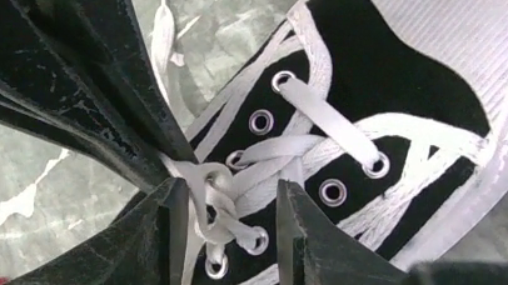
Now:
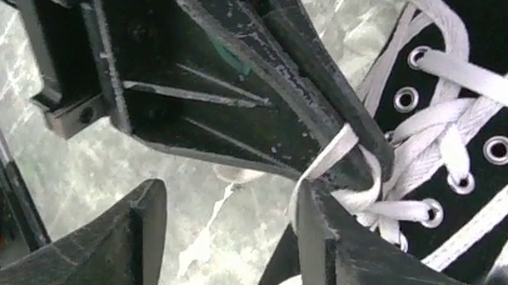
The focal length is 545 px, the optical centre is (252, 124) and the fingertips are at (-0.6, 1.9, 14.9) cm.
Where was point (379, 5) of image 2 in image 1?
[259, 9]
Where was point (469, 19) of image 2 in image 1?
[337, 55]
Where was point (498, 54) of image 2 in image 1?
[353, 98]
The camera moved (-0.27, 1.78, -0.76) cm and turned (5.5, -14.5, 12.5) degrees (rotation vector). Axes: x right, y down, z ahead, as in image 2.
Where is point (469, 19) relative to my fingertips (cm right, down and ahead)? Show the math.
Same point in image 1: (337, 55)
Lens distortion: small
Corrected for the turn = (337, 55) rotated by (-5.5, 14.5, -12.5) degrees = (472, 71)
Parallax in y = 71 − 19 = 52 px
Pixels from centre = 71 − 124 = -53 px
Depth = (focal length × move down − pixels from centre × move ahead) / parallax = (545 × 1.78 − (-53) × (-0.76)) / 52 = (970.1 − 40.28) / 52 = 929.82 / 52 = 17.9 cm
Right of the camera = (x − centre x) × depth / focal length = (469 − 252) × 17.9 / 545 = 7.1 cm
Down from the camera = (y − centre y) × depth / focal length = (19 − 124) × 17.9 / 545 = -3.4 cm
From the fingertips = (right, down, depth) − fingertips = (7.1, -3.4, 17.9) − (-0.6, 1.9, 14.9) = (7.7, -5.3, 3.0) cm
Between the fingers? no
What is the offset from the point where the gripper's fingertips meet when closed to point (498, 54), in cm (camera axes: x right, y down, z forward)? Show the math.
Same point in image 1: (353, 98)
Lens distortion: small
Corrected for the turn = (353, 98) rotated by (-5.5, 14.5, -12.5) degrees = (502, 111)
Parallax in y = 111 − 54 = 57 px
Pixels from centre = 111 − 124 = -13 px
Depth = (focal length × move down − pixels from centre × move ahead) / parallax = (545 × 1.78 − (-13) × (-0.76)) / 57 = (970.1 − 9.88) / 57 = 960.22 / 57 = 16.8 cm
Right of the camera = (x − centre x) × depth / focal length = (498 − 252) × 16.8 / 545 = 7.6 cm
Down from the camera = (y − centre y) × depth / focal length = (54 − 124) × 16.8 / 545 = -2.2 cm
From the fingertips = (right, down, depth) − fingertips = (7.6, -2.2, 16.8) − (-0.6, 1.9, 14.9) = (8.2, -4.1, 1.9) cm
Between the fingers? no
